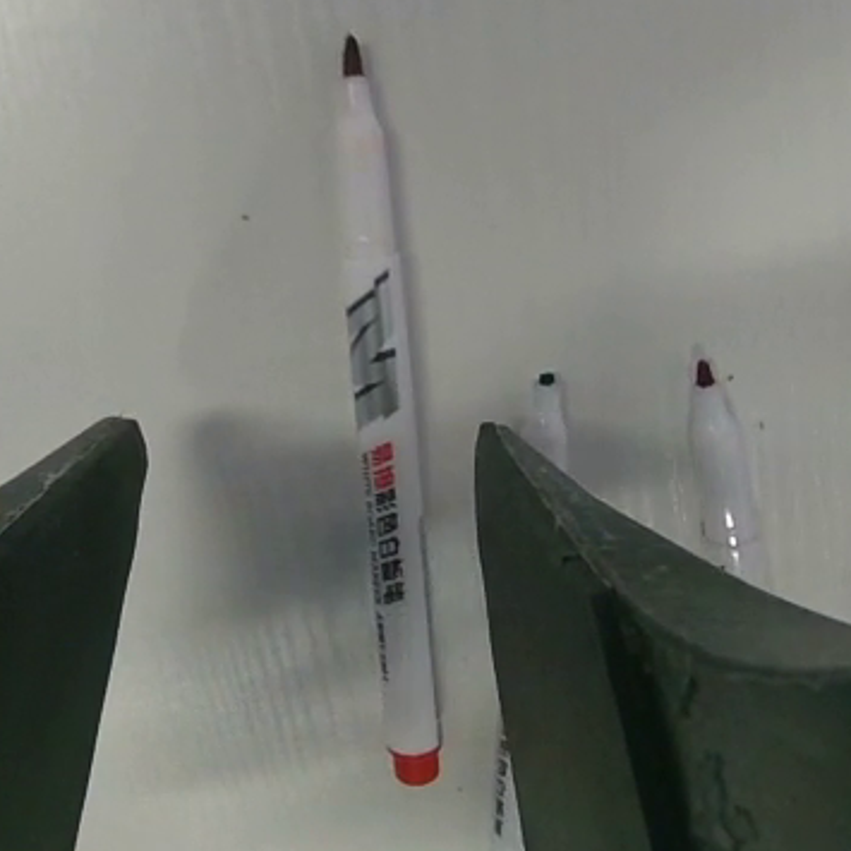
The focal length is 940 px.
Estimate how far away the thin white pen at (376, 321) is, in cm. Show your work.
Physical size ≈ 13.4 cm
Endpoints: (350, 36), (420, 784)
Apparent size = √((420 − 350)² + (784 − 36)²) = 751 px
Depth = focal length × physical size ÷ apparent size = 940 × 13.4 ÷ 751 = 16.8 cm
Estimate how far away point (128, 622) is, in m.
0.175
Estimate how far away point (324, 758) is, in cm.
18.0
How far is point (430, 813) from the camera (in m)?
0.183
